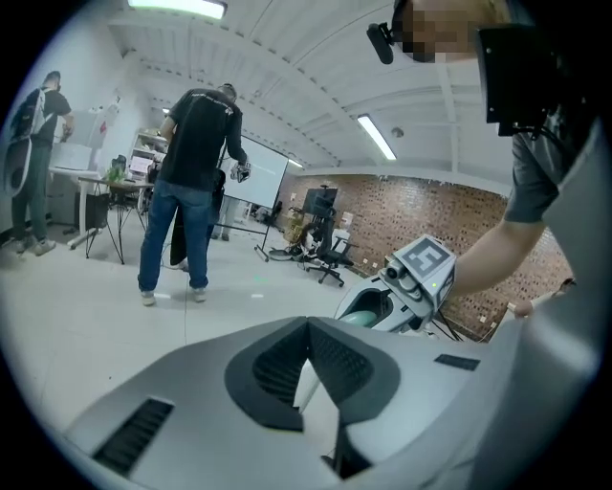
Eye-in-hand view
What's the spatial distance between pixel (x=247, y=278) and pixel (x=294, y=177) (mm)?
6229 millimetres
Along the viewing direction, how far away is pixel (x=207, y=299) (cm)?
123.8 centimetres
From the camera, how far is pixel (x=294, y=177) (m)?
6.930 metres
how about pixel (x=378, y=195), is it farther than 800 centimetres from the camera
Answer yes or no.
no
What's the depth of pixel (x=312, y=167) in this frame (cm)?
600.6 centimetres
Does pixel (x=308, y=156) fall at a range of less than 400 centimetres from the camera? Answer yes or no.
no
